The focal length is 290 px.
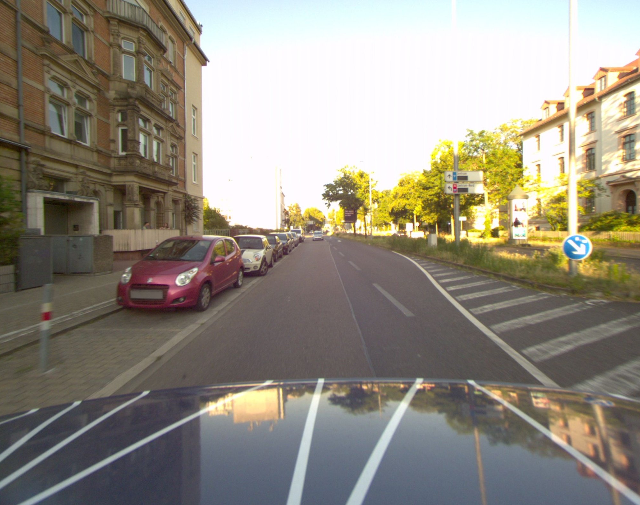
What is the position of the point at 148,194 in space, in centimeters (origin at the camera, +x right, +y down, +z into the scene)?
(-1000, -342, 1692)

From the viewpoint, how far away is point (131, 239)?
13.4 meters

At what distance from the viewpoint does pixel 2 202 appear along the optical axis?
20.7ft

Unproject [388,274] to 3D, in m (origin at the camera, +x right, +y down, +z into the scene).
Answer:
(2.45, 0.77, 10.41)

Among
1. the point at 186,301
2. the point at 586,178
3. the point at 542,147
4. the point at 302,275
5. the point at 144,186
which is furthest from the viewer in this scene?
the point at 542,147

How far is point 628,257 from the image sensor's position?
15.5m

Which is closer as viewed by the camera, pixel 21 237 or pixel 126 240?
pixel 21 237

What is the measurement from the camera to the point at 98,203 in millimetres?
13353

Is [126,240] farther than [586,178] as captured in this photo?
No

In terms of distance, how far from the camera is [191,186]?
21968 mm

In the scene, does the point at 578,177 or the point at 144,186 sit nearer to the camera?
the point at 144,186

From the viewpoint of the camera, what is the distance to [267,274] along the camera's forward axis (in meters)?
11.5

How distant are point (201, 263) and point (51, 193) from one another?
1093cm

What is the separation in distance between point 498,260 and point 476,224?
47520 mm

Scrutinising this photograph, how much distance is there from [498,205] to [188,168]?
140ft

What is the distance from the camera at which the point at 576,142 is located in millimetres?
29189

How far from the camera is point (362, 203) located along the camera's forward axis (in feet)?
117

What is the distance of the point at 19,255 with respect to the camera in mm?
6944

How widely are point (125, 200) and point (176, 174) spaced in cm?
555

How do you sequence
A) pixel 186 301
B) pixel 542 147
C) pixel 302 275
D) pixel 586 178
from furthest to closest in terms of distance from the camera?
pixel 542 147
pixel 586 178
pixel 302 275
pixel 186 301

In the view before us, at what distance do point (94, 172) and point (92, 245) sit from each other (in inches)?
225

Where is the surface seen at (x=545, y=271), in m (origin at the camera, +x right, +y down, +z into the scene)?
(6.28, 0.52, 8.13)

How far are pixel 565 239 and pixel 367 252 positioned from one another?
62.7 ft
